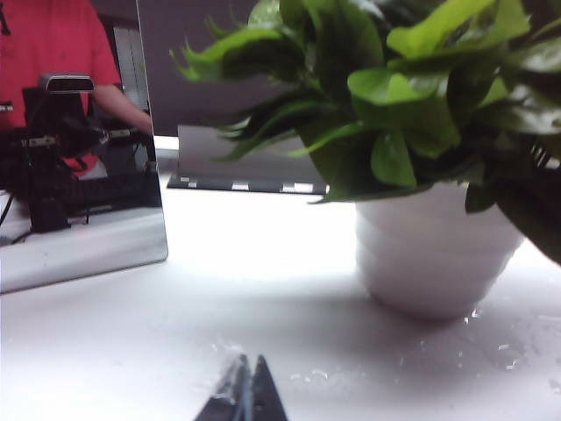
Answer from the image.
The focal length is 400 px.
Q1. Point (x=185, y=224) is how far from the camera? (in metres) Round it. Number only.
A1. 0.45

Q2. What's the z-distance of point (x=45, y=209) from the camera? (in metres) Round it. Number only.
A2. 0.34

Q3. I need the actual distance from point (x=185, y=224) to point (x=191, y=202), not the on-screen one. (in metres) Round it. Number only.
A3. 0.06

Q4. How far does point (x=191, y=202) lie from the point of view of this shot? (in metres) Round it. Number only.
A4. 0.50

